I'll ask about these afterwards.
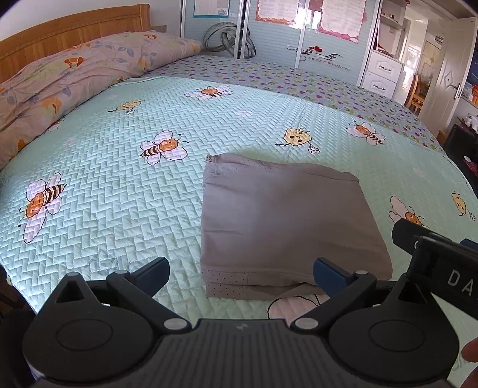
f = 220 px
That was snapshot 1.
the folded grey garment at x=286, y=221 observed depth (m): 0.342
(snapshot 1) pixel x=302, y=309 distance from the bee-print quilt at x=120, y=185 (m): 0.394
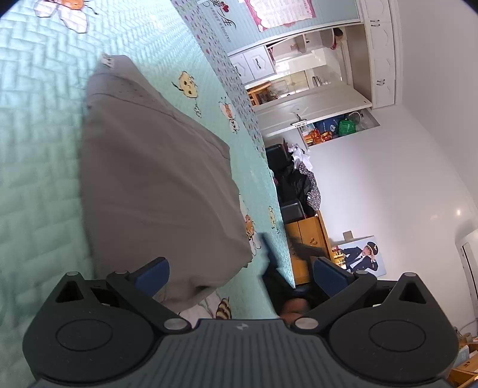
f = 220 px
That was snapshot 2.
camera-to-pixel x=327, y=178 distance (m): 2.391
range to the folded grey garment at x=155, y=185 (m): 0.211
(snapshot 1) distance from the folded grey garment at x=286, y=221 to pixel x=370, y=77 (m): 2.385
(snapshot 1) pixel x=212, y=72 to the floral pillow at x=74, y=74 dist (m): 0.719
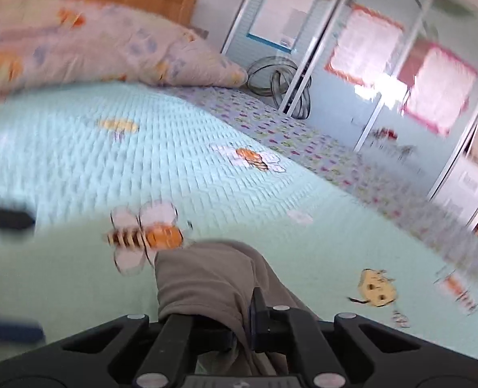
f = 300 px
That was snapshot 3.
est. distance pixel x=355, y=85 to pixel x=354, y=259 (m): 2.035
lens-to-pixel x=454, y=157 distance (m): 1.858
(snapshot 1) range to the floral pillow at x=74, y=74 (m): 0.637
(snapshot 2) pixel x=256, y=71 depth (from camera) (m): 2.171
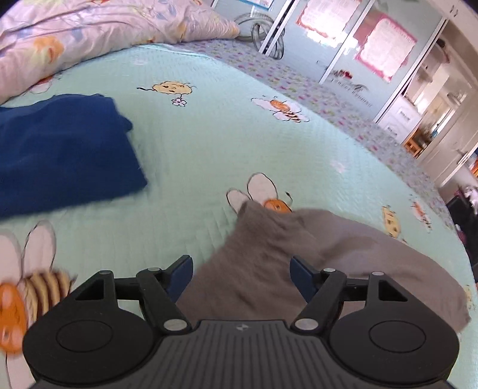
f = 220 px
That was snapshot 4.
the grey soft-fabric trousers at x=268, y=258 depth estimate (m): 0.230
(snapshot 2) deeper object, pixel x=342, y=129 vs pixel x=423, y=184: pixel x=342, y=129
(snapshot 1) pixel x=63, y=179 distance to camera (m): 0.395
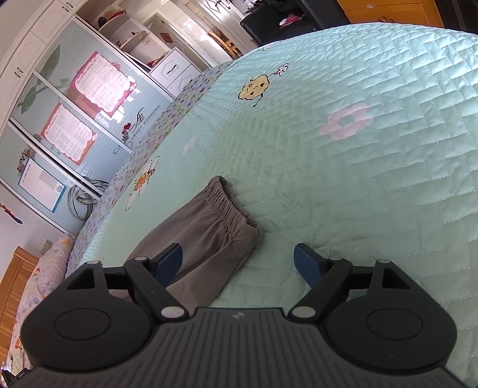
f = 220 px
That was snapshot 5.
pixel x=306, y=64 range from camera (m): 0.293
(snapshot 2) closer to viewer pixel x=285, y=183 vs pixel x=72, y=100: pixel x=72, y=100
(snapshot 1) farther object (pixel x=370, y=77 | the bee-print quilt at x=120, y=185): pixel x=370, y=77
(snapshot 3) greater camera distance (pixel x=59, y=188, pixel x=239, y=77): pixel x=239, y=77
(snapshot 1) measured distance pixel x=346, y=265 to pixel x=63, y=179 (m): 0.596
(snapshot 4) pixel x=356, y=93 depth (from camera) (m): 1.859
